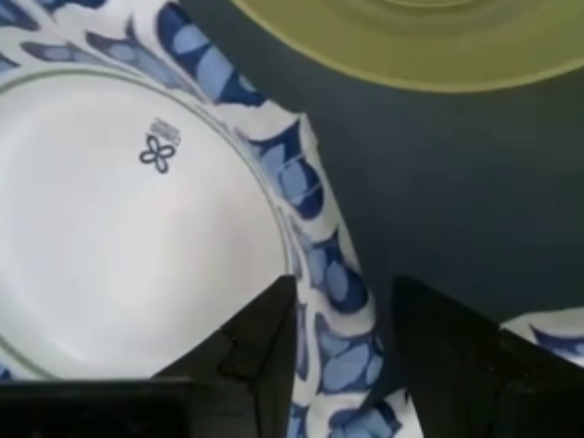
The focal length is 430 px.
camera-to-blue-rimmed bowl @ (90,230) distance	142 millimetres
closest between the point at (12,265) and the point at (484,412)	the point at (484,412)
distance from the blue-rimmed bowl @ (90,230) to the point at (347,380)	94 millimetres
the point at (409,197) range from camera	132 millimetres
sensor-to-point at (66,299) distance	145 millimetres
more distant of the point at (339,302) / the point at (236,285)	the point at (236,285)
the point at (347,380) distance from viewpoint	113 millimetres
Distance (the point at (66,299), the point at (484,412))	133 millimetres
